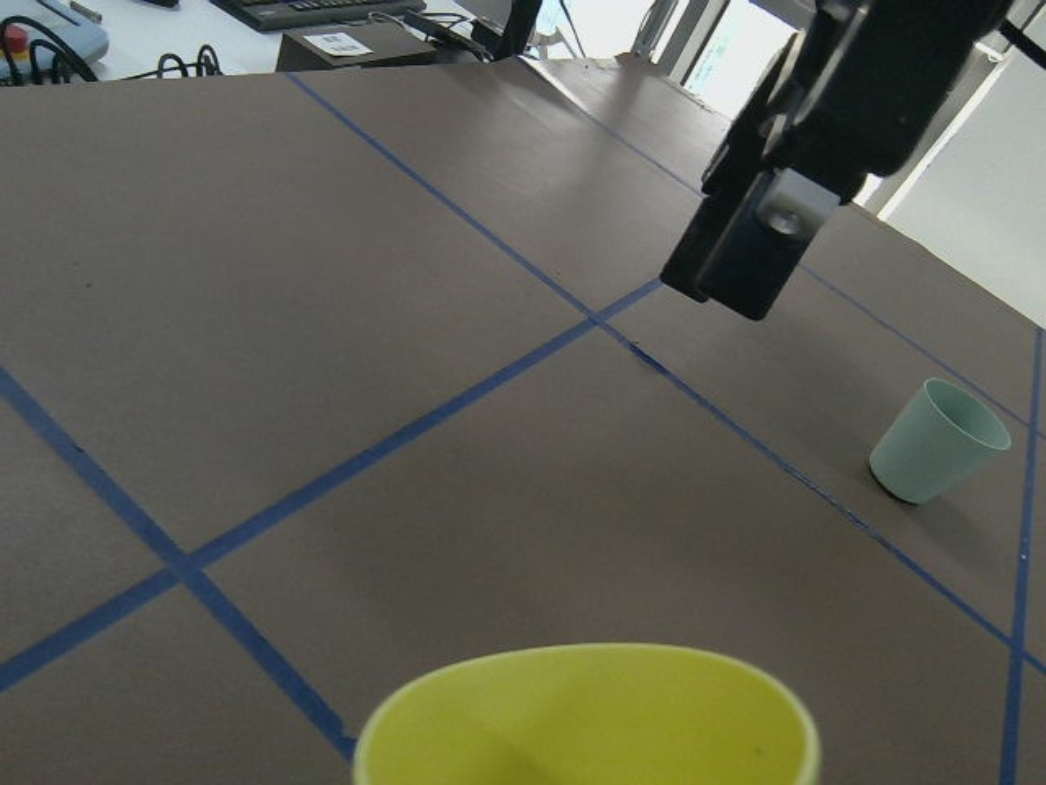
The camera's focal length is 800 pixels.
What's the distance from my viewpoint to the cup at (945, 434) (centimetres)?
Roughly 60.1 centimetres.

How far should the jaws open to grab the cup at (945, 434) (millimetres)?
Roughly 66 millimetres.

